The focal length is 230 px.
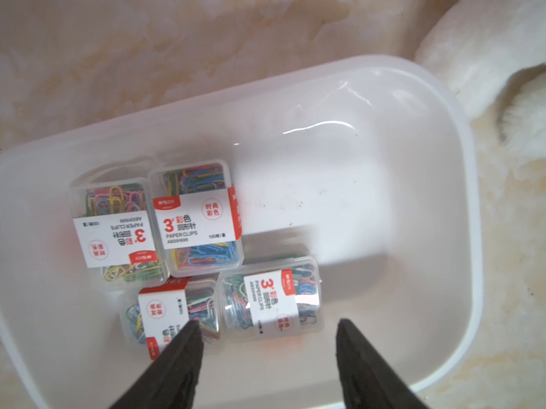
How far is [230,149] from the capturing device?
16.2cm

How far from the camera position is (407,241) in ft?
0.546

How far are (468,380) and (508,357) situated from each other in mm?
39

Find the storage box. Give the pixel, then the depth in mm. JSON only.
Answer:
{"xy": [450, 247], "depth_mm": 129}

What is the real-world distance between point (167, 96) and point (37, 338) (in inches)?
6.07

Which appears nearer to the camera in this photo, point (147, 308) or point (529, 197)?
point (147, 308)

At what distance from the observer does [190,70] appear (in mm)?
154

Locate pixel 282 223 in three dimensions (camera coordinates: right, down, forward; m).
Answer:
(0.006, 0.013, 0.171)

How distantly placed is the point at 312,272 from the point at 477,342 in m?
0.169

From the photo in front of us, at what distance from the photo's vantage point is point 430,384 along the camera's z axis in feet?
0.415

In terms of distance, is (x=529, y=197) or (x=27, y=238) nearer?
(x=27, y=238)

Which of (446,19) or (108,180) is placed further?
(108,180)

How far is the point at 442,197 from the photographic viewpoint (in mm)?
126

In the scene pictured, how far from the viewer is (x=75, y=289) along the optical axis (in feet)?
0.483

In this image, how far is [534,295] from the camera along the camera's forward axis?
196 mm

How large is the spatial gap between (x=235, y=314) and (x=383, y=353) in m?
0.097

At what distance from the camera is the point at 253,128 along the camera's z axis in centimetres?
16.0

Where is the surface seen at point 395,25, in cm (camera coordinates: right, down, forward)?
(8.1, -11.1, 15.4)
